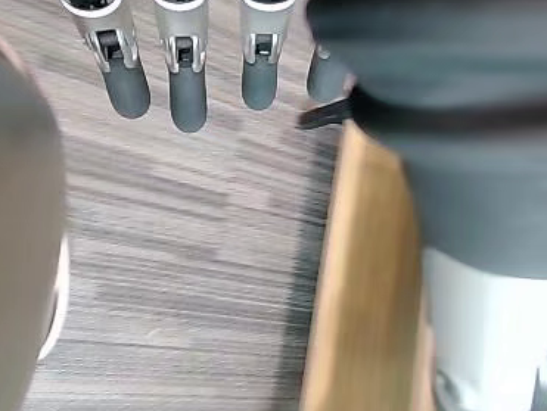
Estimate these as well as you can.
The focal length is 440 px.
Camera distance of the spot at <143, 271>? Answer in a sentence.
Measured from the camera, the spot at <143, 271> is 582mm away.
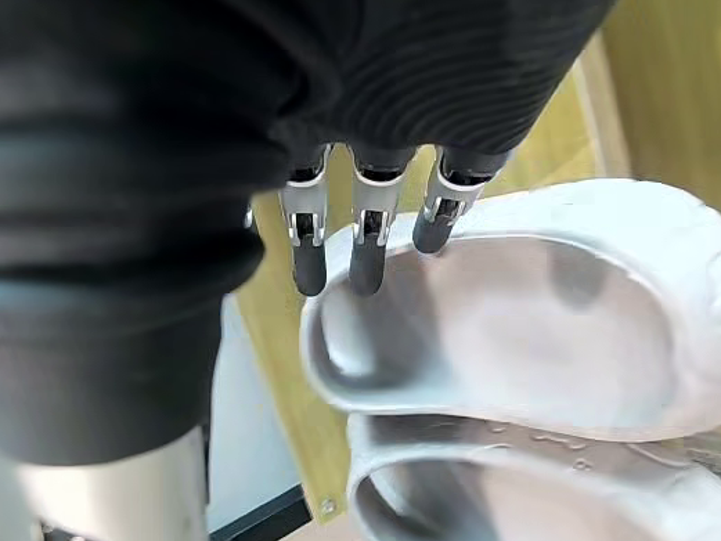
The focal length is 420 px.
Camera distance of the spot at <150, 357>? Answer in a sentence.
Measured from the camera, the spot at <150, 357> is 47mm away.
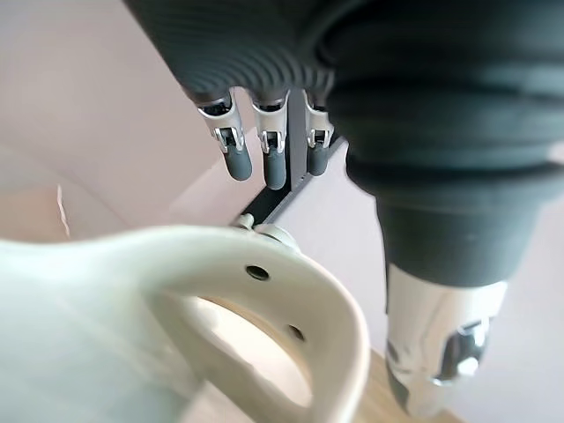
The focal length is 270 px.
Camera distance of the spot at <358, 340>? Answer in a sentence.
Measured from the camera, the spot at <358, 340> is 146mm away.
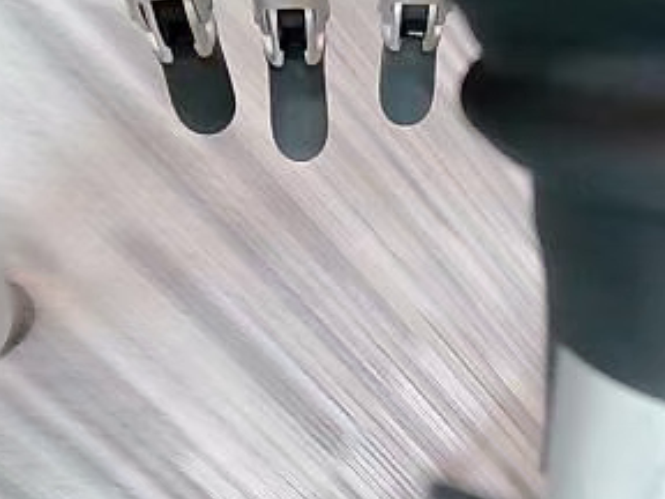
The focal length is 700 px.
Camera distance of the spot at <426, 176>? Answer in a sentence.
Measured from the camera, the spot at <426, 176> is 755mm away.
